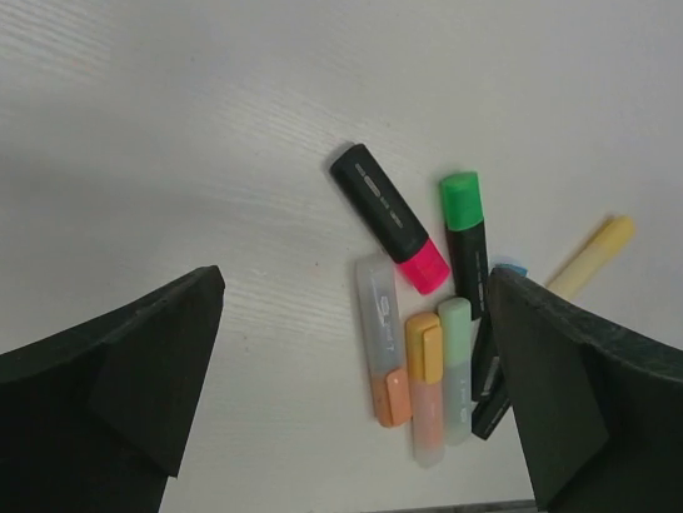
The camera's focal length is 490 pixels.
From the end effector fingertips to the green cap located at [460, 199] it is 16.9 centimetres.
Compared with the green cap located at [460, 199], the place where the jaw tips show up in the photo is lower.
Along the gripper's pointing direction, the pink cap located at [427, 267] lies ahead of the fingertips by 8.5 centimetres.
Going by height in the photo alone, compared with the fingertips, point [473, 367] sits lower.
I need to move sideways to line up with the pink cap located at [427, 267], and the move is 3.9 centimetres right.
